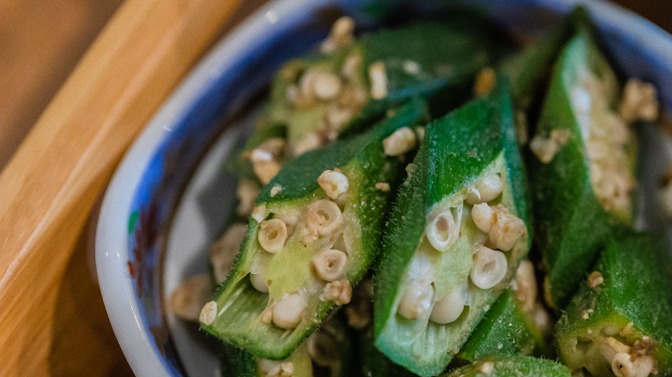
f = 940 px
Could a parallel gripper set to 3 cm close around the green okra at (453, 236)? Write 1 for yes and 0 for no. 1
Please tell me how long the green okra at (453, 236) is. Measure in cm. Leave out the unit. 3.6
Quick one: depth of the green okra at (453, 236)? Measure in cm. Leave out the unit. 11.2
